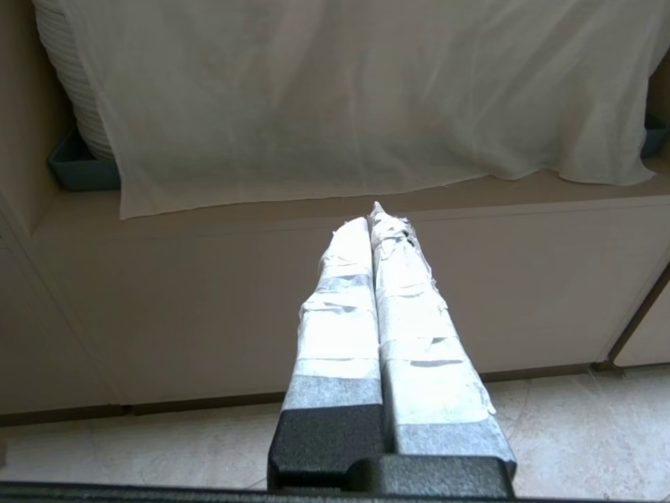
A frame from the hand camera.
What's the distance from my viewpoint to pixel x=474, y=300? No need to be exact. Don't use digits.

twenty-five inches

What's the distance from my viewpoint to pixel x=6, y=175? No need to be exact. Don't use digits.

eighteen inches

What's the distance from my viewpoint to pixel x=508, y=420? No need to be exact. Don't use digits.

twenty-nine inches

What's the distance from my viewpoint to pixel x=263, y=222? No need to be exact. Don't use digits.

twenty inches

What's the distance from my viewpoint to pixel x=191, y=408? No need to be exact. Don't use digits.

thirty inches

